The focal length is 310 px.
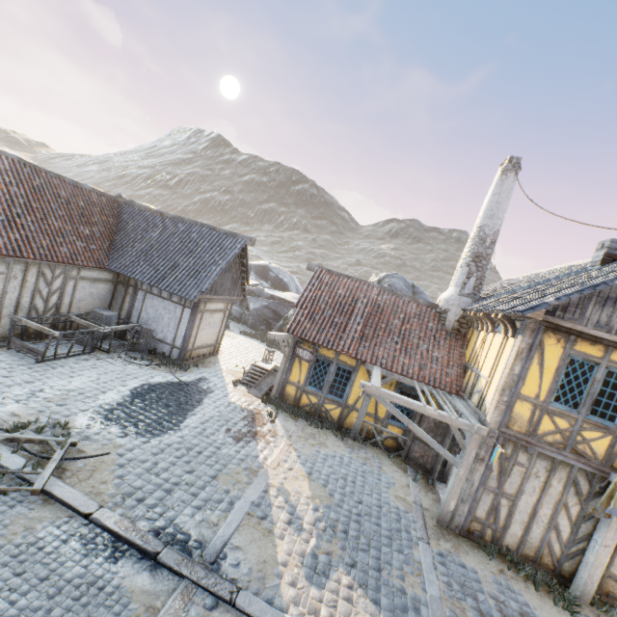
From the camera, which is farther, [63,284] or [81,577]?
[63,284]

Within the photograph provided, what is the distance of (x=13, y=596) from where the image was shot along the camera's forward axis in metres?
4.03

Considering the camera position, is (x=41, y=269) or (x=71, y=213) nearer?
(x=41, y=269)

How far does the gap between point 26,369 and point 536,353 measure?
1404 cm

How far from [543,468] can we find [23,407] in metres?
12.8

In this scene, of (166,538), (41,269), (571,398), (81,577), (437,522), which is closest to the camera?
(81,577)

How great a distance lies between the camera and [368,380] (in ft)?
38.0

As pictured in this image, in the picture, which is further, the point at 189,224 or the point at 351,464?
the point at 189,224

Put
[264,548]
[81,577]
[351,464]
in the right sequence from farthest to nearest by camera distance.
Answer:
1. [351,464]
2. [264,548]
3. [81,577]

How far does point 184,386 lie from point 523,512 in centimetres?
1082

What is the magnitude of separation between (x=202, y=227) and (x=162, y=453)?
10148 mm

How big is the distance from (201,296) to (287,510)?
8.66 meters

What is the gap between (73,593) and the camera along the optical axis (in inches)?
168

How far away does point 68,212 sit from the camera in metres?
12.4

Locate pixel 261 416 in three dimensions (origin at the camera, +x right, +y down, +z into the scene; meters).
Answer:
(-1.65, 3.84, 10.91)

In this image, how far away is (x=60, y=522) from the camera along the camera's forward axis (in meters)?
5.15

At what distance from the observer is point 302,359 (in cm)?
1166

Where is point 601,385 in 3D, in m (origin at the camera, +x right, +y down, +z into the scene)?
(6.91, 1.81, 7.29)

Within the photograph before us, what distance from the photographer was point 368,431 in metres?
11.6

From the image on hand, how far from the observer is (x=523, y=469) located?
7.71 metres

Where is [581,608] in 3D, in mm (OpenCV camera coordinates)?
(6132, 6738, 6922)

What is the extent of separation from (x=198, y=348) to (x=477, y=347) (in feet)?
37.0

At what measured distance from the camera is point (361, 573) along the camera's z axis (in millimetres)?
6004
